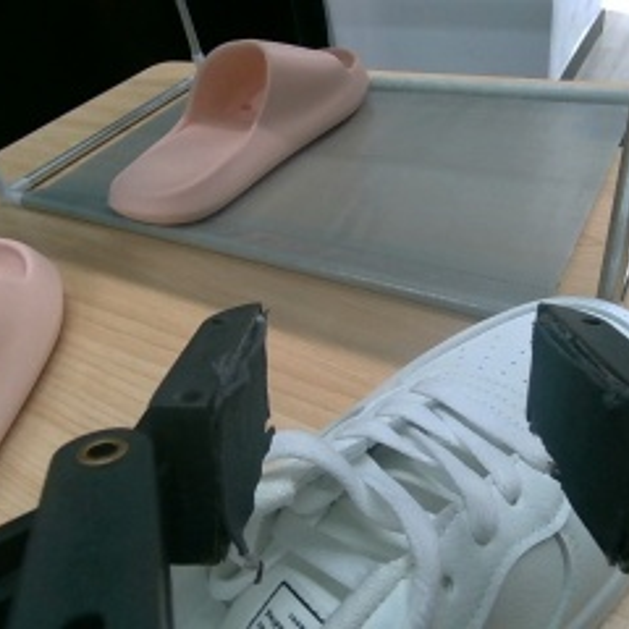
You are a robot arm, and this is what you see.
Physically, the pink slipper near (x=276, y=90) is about 0.206 meters in length.
